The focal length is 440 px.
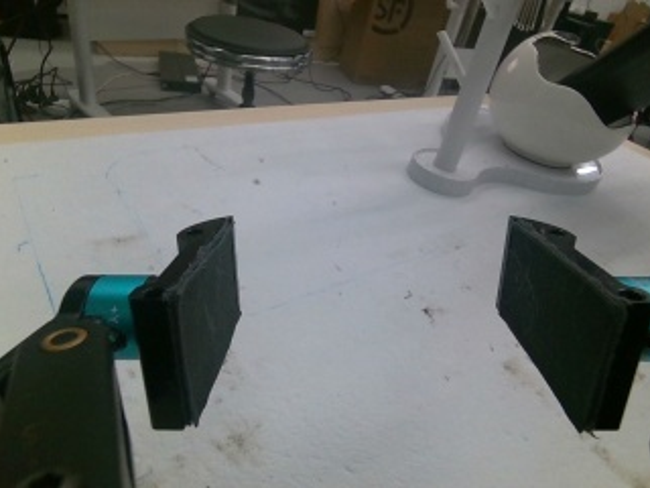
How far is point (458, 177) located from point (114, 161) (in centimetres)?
26.3

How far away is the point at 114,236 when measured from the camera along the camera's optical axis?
25.1 centimetres

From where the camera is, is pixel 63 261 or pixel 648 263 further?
pixel 648 263

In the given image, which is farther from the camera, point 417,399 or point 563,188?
point 563,188

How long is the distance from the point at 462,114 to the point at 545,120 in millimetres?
92

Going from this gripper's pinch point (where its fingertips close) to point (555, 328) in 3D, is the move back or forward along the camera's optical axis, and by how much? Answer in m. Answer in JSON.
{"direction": "back", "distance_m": 0.027}

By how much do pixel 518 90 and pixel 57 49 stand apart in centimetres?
227.4

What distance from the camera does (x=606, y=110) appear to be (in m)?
0.373

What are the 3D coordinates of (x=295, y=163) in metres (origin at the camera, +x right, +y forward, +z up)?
(-0.024, 0.358, 0.065)

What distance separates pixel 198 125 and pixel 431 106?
293mm

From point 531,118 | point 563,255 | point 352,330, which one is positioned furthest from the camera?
point 531,118

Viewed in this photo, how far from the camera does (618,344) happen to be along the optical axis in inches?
2.78

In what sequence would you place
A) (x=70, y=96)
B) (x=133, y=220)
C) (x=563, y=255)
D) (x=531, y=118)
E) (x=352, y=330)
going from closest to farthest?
(x=563, y=255) → (x=352, y=330) → (x=133, y=220) → (x=531, y=118) → (x=70, y=96)

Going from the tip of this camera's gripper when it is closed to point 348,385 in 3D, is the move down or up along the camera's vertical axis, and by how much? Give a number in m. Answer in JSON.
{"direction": "down", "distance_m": 0.057}

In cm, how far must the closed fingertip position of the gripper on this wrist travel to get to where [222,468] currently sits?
10.4

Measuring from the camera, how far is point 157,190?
29.5 cm

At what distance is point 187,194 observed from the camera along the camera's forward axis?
0.298 m

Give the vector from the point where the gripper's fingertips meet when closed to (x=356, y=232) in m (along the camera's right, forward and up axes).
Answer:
(0.010, 0.185, 0.015)

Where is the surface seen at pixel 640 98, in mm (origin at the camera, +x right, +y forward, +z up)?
(263, 361, 121)

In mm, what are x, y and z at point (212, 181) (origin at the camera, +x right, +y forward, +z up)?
(-80, 315, 44)

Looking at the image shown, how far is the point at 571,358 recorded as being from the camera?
0.266 ft

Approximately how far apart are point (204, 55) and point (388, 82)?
1803mm

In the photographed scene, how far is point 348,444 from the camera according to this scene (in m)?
0.180

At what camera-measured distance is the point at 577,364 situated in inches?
3.12

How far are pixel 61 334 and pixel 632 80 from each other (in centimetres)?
42.6

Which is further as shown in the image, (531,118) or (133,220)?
(531,118)

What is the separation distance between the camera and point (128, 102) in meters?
1.839
